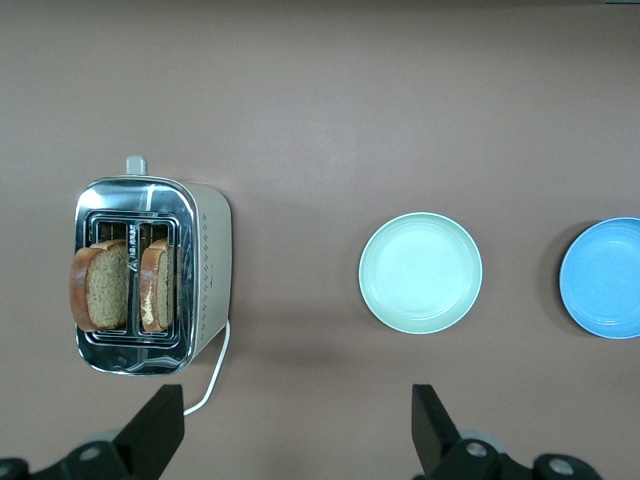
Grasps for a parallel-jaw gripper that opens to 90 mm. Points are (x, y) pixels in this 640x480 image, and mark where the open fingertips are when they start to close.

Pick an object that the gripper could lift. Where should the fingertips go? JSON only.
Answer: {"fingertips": [[379, 324], [394, 304]]}

